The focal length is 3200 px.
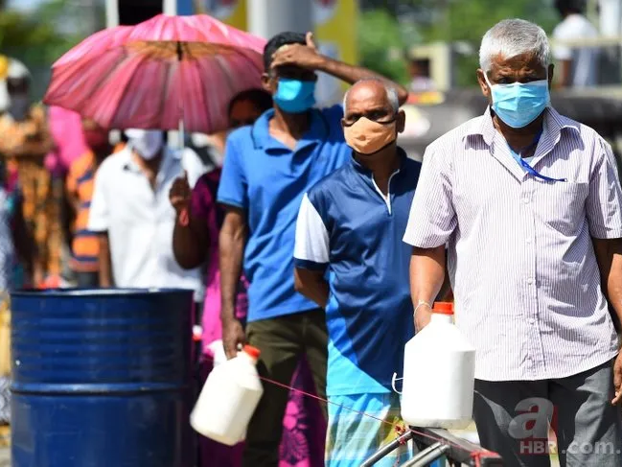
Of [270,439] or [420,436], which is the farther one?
[270,439]

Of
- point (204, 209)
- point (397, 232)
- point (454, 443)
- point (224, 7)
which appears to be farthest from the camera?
point (224, 7)

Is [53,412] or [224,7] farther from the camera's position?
[224,7]

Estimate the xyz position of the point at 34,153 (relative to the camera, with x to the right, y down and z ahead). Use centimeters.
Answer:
(-222, -64, 2566)

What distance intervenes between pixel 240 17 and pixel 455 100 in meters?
4.38

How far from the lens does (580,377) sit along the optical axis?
9.73 meters

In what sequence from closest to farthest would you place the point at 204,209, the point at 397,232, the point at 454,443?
the point at 454,443 < the point at 397,232 < the point at 204,209

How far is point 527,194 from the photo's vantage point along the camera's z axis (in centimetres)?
967

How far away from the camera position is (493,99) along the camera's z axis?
972cm

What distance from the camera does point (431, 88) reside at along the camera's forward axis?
118 feet

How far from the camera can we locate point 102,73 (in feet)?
49.8

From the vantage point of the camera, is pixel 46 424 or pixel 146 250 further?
pixel 146 250

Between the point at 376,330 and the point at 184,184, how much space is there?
3035mm

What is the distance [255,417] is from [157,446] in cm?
63

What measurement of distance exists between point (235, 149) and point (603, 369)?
3.76 meters

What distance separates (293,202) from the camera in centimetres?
1296

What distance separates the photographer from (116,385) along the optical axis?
12.3 m

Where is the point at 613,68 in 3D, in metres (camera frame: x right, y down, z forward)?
(3.08, -1.68, 32.58)

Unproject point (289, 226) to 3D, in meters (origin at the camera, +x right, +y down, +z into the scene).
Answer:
(-0.09, -0.03, 12.94)

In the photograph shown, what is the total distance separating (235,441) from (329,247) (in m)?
1.72

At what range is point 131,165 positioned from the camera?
1659 cm

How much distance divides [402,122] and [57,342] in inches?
63.3

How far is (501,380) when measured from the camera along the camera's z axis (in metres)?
9.74
